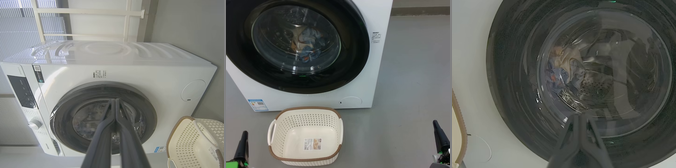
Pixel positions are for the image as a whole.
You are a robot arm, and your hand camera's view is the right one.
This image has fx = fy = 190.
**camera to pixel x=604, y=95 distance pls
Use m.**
The depth is 0.453 m.

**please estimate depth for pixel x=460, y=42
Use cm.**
Looks like 42.4 cm.

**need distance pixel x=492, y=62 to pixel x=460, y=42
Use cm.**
Best guess: 10.0 cm.

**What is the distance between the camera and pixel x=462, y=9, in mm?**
Close to 394 mm.

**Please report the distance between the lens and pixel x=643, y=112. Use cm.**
Maybe 40.6 cm.

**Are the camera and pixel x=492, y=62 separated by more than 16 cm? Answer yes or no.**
Yes

